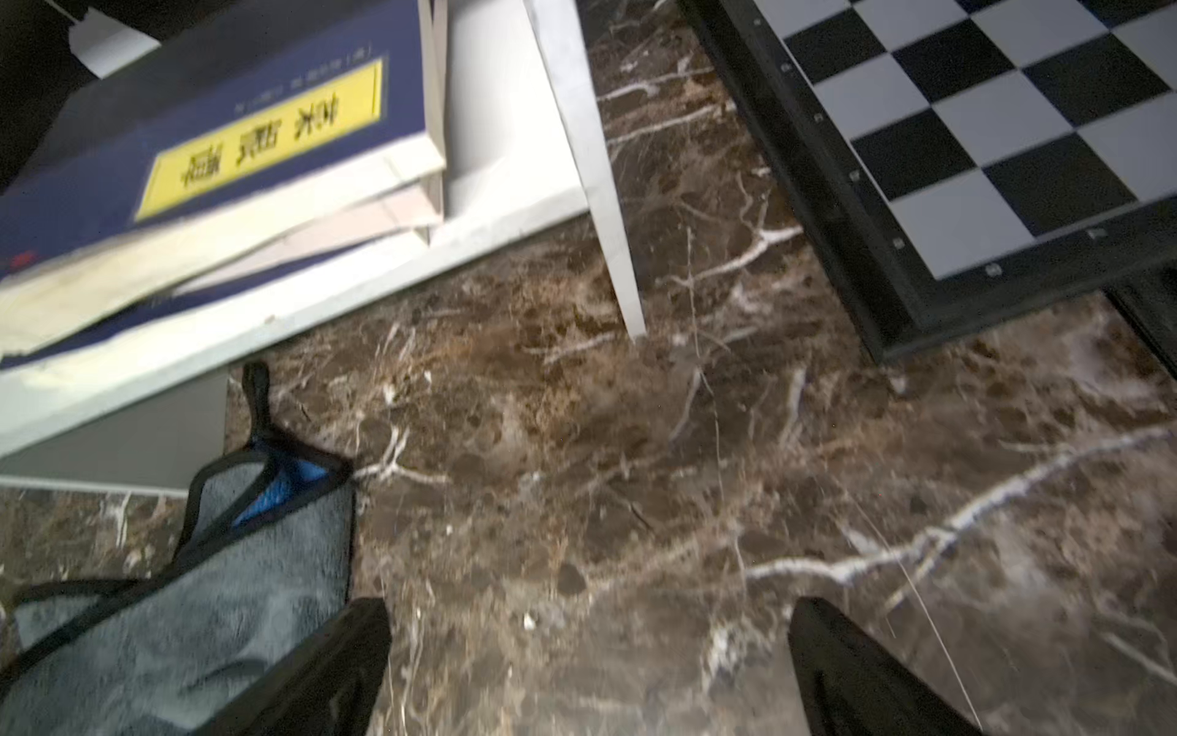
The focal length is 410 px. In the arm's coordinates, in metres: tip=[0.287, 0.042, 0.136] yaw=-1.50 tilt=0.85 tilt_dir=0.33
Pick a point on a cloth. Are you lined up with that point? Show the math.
Cloth: pixel (190, 606)
Where the gripper would land if lowered vertically: (663, 573)
Gap right in the picture ≈ -0.274 m
Gap up in the picture ≈ -0.021 m
Picture right, in the arm's axes = (cos(yaw), sin(yaw)) = (cos(-1.50), sin(-1.50)) = (0.071, -0.997)
Picture up, in the arm's axes = (-sin(yaw), cos(yaw)) = (0.997, 0.071)
Move = gap right · picture right + gap up · picture up = -0.274 · (0.071, -0.997) + (-0.021) · (0.997, 0.071) = (-0.040, 0.272) m
Goal = tip + move = (0.287, 0.042) + (-0.040, 0.272) = (0.247, 0.314) m
Distance to move = √((-0.040)² + 0.272²) = 0.275 m
Lined up (within 0.02 m)? 0.275 ≥ 0.02, so no
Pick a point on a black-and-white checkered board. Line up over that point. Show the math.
Black-and-white checkered board: pixel (987, 127)
Where the gripper would land if lowered vertically: (663, 573)
Gap right in the picture ≈ 0.165 m
Gap up in the picture ≈ 0.185 m
Picture right, in the arm's axes = (cos(yaw), sin(yaw)) = (cos(-1.50), sin(-1.50)) = (0.071, -0.997)
Picture up, in the arm's axes = (-sin(yaw), cos(yaw)) = (0.997, 0.071)
Move = gap right · picture right + gap up · picture up = 0.165 · (0.071, -0.997) + 0.185 · (0.997, 0.071) = (0.196, -0.151) m
Goal = tip + move = (0.287, 0.042) + (0.196, -0.151) = (0.483, -0.109) m
Distance to move = √(0.196² + (-0.151)²) = 0.247 m
Already lined up (within 0.02 m)? 0.247 ≥ 0.02, so no
